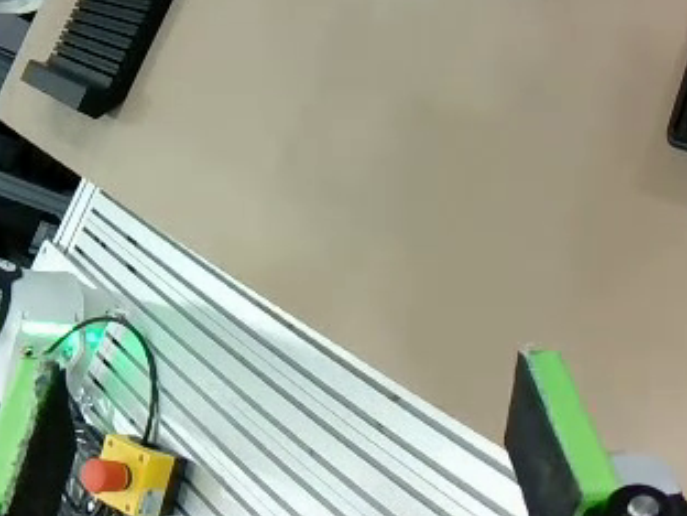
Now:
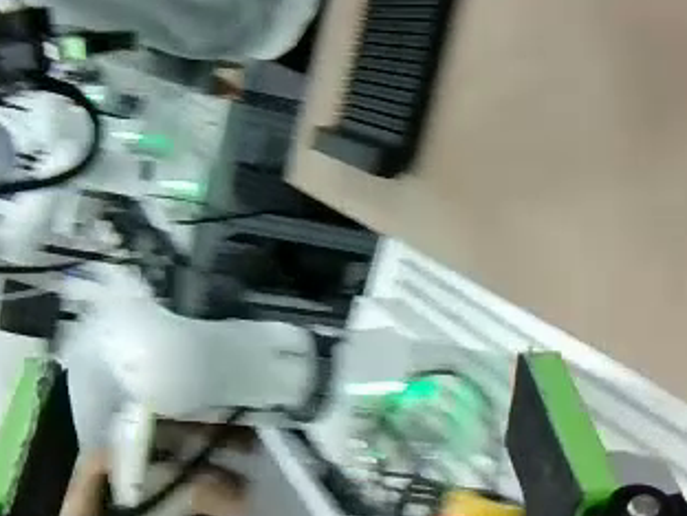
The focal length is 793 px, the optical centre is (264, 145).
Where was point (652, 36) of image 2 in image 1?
[369, 16]
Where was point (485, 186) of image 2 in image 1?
[182, 133]
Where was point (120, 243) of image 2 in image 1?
out of view
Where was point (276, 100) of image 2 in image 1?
out of view
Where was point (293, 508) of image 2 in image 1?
out of view
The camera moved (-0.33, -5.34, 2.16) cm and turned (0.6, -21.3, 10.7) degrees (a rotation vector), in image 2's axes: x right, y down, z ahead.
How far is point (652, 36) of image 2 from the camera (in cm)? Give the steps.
In image 1: (369, 16)
Lens distortion: too large to triangulate
Estimated depth ≈ 56.0 cm
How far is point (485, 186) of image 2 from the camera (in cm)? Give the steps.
In image 1: (182, 133)
Lens distortion: small
With the camera's turn undone = (182, 133) rotated by (-0.6, 21.3, -10.7) degrees = (481, 129)
Disparity in y = 129 - 186 = -57 px
Pixels from centre = 129 - 145 = -16 px
Depth = (focal length * move down - pixels from centre * move ahead) / disparity = (793 * (-5.34) - (-16) * 2.16) / (-57) = (-4234.62 - (-34.56)) / (-57) = -4200.06 / (-57) = 73.7 cm
